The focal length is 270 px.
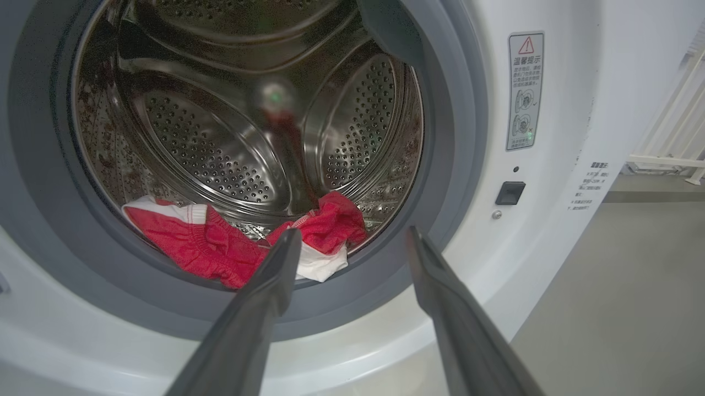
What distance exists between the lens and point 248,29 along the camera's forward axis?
1.175 ft

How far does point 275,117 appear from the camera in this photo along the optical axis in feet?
1.49

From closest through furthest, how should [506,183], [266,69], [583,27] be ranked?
[583,27], [506,183], [266,69]

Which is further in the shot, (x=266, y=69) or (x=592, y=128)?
(x=266, y=69)

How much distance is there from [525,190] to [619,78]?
0.10 m

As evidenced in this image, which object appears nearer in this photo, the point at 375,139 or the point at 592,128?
the point at 592,128

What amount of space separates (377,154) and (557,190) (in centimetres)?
33.1

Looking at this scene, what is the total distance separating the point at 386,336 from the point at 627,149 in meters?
0.29

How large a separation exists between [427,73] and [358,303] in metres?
0.22

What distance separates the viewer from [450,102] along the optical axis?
7.19 inches

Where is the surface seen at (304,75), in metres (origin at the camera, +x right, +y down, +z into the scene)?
(-0.072, -0.179, 0.409)

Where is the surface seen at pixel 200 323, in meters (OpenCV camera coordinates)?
(-0.137, 0.120, 0.239)

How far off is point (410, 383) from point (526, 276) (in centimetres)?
20.0

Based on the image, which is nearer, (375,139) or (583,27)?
(583,27)

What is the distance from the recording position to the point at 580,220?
0.25 m

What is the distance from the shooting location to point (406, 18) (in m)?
0.17

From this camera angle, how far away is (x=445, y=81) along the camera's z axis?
17.4cm

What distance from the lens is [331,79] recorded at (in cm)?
42.3

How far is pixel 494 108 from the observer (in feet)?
0.63

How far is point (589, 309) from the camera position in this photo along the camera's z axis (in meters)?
0.71

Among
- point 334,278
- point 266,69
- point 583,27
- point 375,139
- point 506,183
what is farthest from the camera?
point 375,139

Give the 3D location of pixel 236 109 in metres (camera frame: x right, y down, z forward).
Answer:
(-0.189, -0.134, 0.435)

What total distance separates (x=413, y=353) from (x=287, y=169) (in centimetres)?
36.7
